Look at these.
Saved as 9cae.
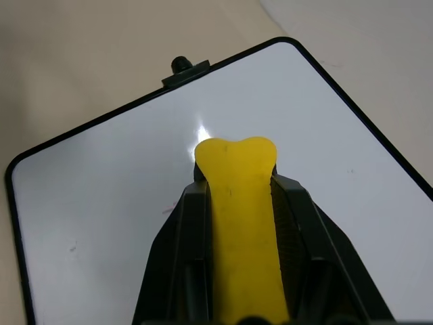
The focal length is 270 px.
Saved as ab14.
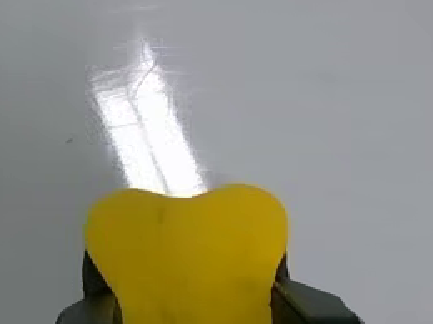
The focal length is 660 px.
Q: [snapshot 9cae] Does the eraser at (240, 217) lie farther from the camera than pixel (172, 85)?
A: no
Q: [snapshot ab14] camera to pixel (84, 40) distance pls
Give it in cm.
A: It's 15.6 cm away.
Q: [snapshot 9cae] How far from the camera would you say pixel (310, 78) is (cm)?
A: Looks like 14.7 cm.
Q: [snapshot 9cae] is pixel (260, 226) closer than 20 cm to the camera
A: yes
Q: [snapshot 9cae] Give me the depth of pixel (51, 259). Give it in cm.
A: Close to 11.3 cm.
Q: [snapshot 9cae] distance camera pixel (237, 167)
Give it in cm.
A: It's 10.3 cm away.
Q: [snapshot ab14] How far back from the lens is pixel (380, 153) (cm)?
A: Maybe 15.2 cm.
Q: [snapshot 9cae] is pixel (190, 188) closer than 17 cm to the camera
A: yes
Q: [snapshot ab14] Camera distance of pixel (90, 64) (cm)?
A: It's roughly 15.4 cm from the lens.
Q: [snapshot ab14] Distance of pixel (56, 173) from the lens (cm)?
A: 14.2 cm, roughly.
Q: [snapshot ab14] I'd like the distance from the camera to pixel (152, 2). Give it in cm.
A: I'd estimate 16.2 cm.
